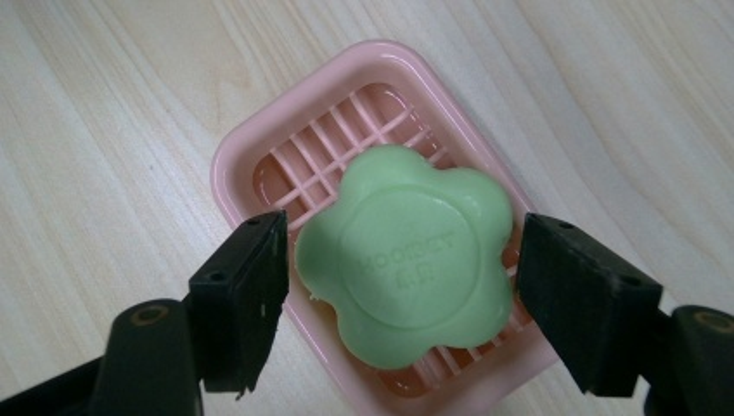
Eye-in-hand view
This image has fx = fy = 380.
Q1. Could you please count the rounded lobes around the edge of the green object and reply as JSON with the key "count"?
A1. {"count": 5}

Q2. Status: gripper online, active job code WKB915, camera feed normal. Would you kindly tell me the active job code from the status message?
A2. WKB915

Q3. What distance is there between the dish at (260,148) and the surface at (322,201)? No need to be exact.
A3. 29mm.

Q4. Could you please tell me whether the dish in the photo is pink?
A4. Yes, it is pink.

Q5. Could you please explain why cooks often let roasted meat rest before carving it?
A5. Resting helps the meat hold on to its juices, so less runs out when it is carved.

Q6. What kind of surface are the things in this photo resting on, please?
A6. A light wood-grain surface.

